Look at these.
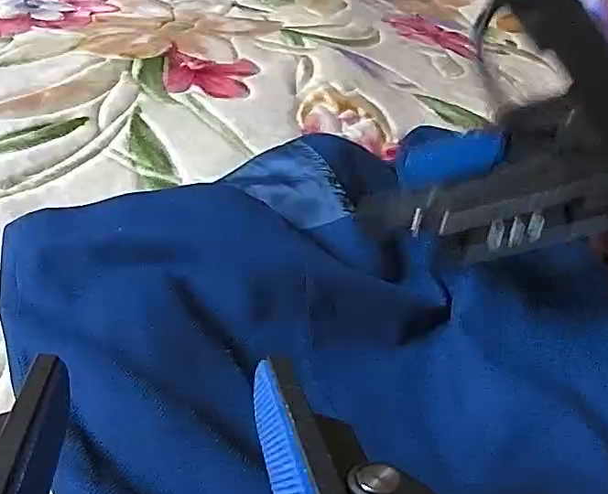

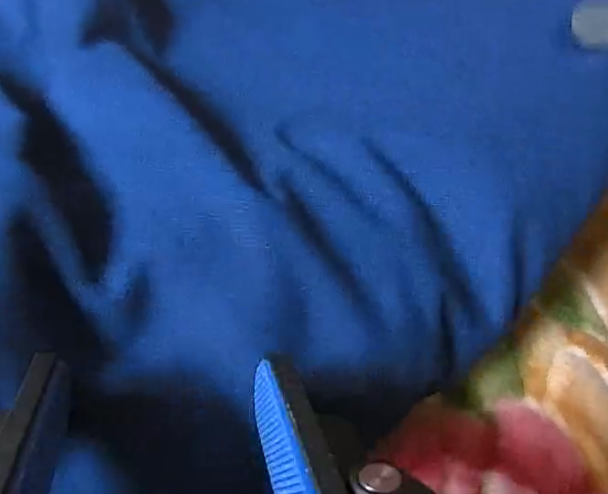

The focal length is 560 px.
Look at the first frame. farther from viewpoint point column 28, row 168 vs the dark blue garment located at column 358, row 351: point column 28, row 168
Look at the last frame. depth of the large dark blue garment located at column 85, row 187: 0.172 m
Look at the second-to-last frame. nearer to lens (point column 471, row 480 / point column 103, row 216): point column 471, row 480
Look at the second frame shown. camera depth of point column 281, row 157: 0.191 m
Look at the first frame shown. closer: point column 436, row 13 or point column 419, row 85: point column 419, row 85
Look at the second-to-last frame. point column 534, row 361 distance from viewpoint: 0.235 m
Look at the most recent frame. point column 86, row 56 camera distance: 0.217 m
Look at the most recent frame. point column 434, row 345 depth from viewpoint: 0.164 m
